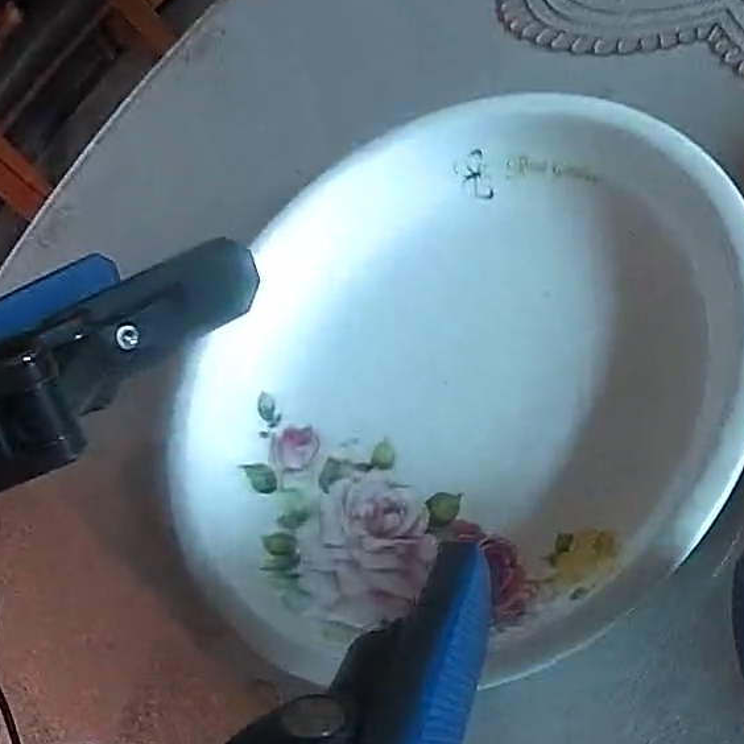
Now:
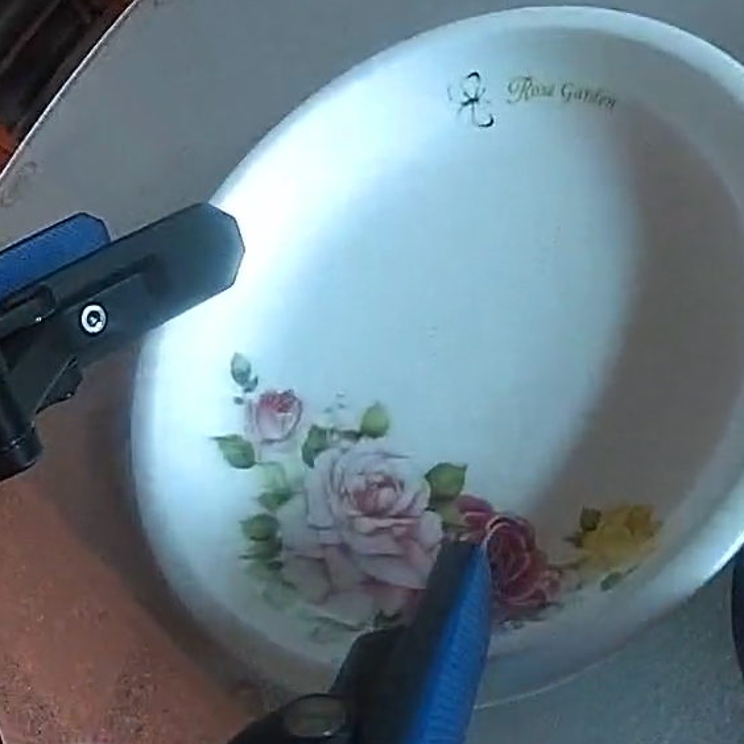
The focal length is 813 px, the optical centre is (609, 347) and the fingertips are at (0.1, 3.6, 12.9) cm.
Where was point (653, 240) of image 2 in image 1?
[627, 301]
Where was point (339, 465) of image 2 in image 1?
[351, 492]
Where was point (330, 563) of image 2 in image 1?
[340, 576]
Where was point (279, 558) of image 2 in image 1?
[296, 570]
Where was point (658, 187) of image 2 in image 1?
[633, 256]
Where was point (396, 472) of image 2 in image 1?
[400, 500]
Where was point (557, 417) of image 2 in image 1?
[545, 449]
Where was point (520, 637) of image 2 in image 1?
[501, 641]
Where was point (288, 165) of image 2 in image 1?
[312, 225]
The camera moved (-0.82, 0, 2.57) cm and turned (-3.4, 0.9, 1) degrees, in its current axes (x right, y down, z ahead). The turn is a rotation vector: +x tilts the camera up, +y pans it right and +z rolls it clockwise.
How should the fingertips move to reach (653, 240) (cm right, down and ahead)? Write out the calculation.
In image 1: (627, 301)
Lens distortion: small
Without the rotation = (627, 301) rotated by (3.4, -0.9, -1) degrees = (613, 252)
Shift in x = 613 - 653 = -40 px
Pixels from centre = 613 - 609 = 4 px
Depth = (focal length * move right - pixels from centre * move ahead) / shift = (813 * (-0.82) - 4 * 2.57) / (-40) = (-666.66 - 10.28) / (-40) = -676.94 / (-40) = 16.9 cm
Right of the camera = (x - centre x) * depth / focal length = (653 - 609) * 16.9 / 813 = 0.9 cm
Down from the camera = (y - centre y) * depth / focal length = (240 - 347) * 16.9 / 813 = -2.2 cm
From the fingertips = (right, down, depth) - fingertips = (0.9, -2.2, 16.9) - (0.1, 3.6, 12.9) = (0.8, -5.8, 4.0) cm
Between the fingers? no
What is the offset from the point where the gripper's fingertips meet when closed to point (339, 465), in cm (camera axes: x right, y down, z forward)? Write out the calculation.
In image 1: (351, 492)
Lens distortion: too large to triangulate
Depth ≈ 16.6 cm
Right of the camera ≈ -5.8 cm
Down from the camera ≈ 2.5 cm
From the fingertips = (right, down, depth) - fingertips = (-5.8, 2.5, 16.6) - (0.1, 3.6, 12.9) = (-5.9, -1.1, 3.7) cm
Between the fingers? no
